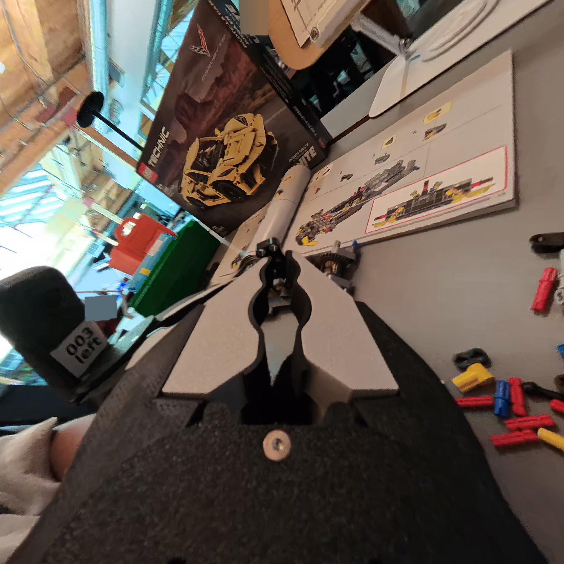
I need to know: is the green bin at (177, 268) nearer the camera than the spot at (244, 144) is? No.
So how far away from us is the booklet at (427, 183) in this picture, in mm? 211 millimetres.
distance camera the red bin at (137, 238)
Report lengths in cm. 139.0 centimetres.
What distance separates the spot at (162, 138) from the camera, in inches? 18.6 inches.
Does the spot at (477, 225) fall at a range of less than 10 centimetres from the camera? No.
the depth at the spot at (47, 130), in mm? 4070 millimetres.
